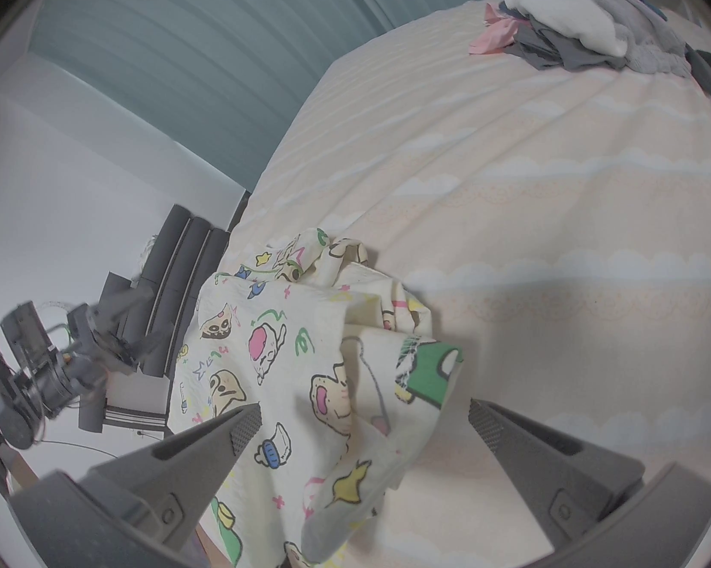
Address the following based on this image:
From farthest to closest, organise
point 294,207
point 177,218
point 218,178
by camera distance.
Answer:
point 218,178, point 177,218, point 294,207

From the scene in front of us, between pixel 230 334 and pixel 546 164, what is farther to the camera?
pixel 230 334

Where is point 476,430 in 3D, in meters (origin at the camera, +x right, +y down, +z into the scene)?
(0.052, 0.063, 0.077)

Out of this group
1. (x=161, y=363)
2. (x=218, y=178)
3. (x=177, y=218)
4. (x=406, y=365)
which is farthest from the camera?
(x=218, y=178)

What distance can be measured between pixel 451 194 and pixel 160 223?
6.300 ft

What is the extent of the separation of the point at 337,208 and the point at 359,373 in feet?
0.56

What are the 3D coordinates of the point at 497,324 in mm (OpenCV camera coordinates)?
(70, 19, 97)

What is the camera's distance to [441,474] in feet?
0.27

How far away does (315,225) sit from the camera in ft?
0.75

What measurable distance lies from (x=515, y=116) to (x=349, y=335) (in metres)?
0.21

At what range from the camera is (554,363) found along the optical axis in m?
0.07

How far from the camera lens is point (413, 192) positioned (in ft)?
0.53

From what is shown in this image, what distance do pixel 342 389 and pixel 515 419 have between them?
68 millimetres

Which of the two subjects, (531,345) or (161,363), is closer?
(531,345)

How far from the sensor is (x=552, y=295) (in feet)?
0.28

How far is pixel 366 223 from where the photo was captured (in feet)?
0.59

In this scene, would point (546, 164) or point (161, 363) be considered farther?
point (161, 363)

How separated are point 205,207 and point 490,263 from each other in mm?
2024

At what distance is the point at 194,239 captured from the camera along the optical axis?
57.56 inches

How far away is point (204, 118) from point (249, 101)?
0.38 metres

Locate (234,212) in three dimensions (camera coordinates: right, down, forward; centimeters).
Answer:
(-106.1, -63.0, 177.2)

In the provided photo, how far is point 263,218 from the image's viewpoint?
1.107ft

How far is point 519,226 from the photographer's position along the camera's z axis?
107mm
